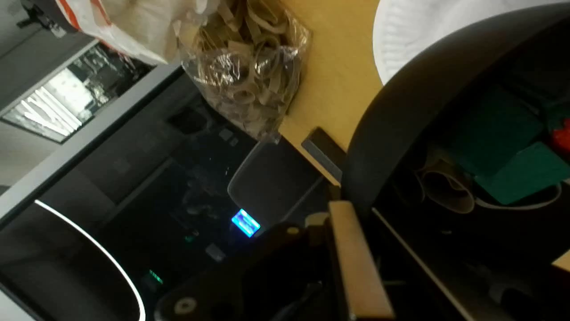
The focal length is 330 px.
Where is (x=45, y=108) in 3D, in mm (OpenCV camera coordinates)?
(-3769, -844, 5111)

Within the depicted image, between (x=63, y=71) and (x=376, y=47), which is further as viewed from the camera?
(x=63, y=71)

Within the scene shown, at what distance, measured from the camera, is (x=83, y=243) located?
241.7 centimetres

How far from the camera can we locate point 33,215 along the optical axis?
7.083 feet

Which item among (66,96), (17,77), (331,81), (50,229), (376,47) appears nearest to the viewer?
(376,47)

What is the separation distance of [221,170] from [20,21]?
12.995 ft

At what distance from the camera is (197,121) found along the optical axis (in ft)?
9.080

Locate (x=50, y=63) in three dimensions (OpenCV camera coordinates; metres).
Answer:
(-3.536, -1.488, 4.914)

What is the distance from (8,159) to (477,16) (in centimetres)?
556.5

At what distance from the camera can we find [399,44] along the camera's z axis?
287mm

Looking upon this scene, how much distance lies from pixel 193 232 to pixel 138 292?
2.104 ft

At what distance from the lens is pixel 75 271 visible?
235.2 centimetres

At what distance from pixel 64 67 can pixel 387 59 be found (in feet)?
19.868

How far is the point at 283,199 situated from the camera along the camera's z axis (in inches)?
32.28

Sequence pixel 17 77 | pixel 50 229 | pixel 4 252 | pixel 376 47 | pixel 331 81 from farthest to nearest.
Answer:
pixel 17 77 > pixel 50 229 > pixel 4 252 > pixel 331 81 > pixel 376 47

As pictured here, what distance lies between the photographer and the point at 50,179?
2093 millimetres

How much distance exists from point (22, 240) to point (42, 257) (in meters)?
0.176

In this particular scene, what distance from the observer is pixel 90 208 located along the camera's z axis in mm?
2404

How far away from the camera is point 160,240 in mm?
2691

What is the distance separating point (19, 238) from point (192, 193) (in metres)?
1.166

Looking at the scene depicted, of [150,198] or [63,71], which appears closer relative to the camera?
[150,198]

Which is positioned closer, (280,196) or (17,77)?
(280,196)

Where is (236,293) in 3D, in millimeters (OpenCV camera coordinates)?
(-13, 35, 87)
